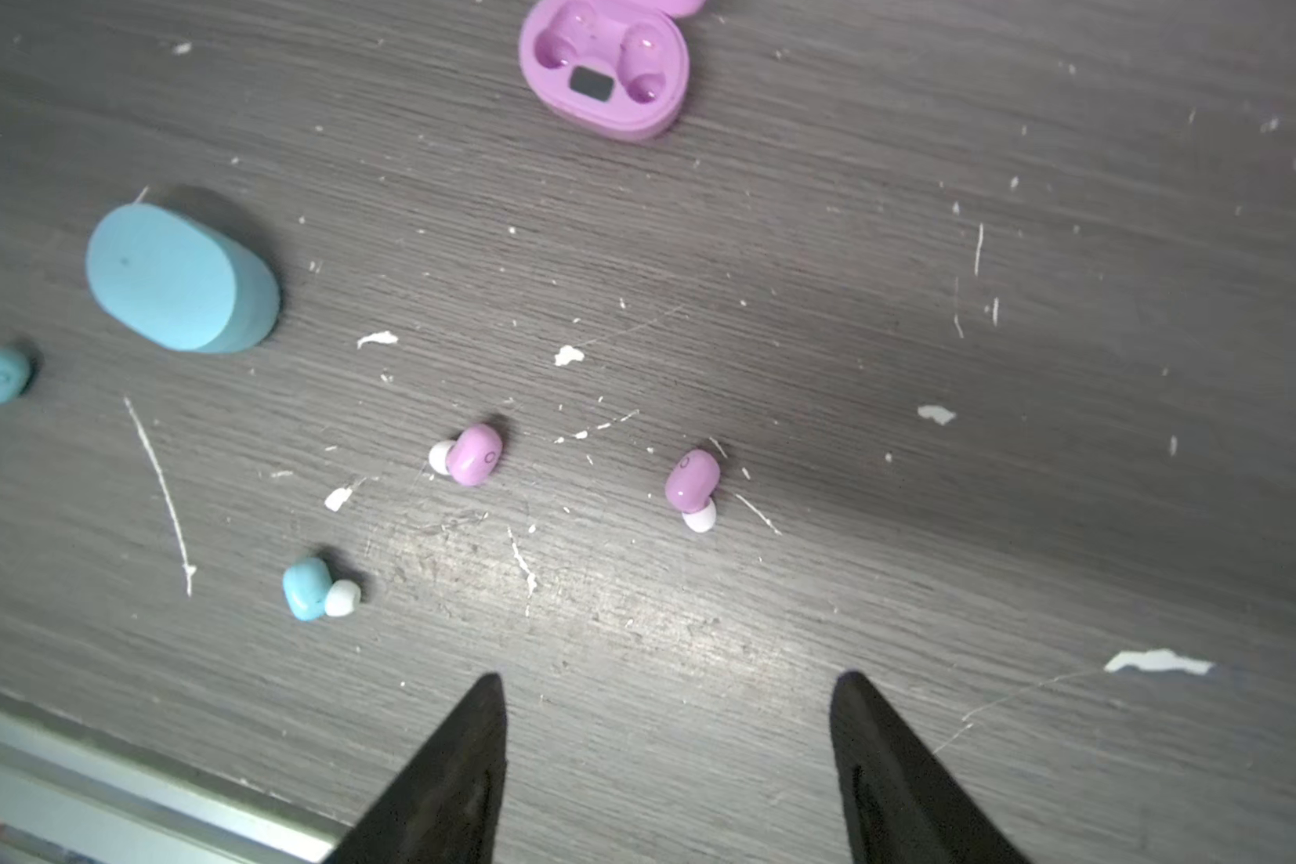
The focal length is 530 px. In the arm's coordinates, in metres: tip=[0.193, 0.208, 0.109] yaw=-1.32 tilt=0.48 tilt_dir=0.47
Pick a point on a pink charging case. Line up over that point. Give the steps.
Pink charging case: at (607, 61)
Where the gripper would land: (714, 546)
Gap right in the picture ≈ -0.036 m
Gap up in the picture ≈ 0.158 m
Picture right, in the arm's axes = (cos(yaw), sin(yaw)) = (cos(-1.32), sin(-1.32)) = (0.248, -0.969)
Picture up, in the arm's axes = (-sin(yaw), cos(yaw)) = (0.969, 0.248)
Move = gap right * picture right + gap up * picture up = -0.036 * (0.248, -0.969) + 0.158 * (0.969, 0.248) = (0.144, 0.074) m
New position = tip + move = (0.193, 0.208) + (0.144, 0.074) = (0.337, 0.282) m
Distance to move = sqrt(0.144^2 + 0.074^2) = 0.162 m
Lined up already (within 0.02 m)? 0.162 >= 0.02, so no
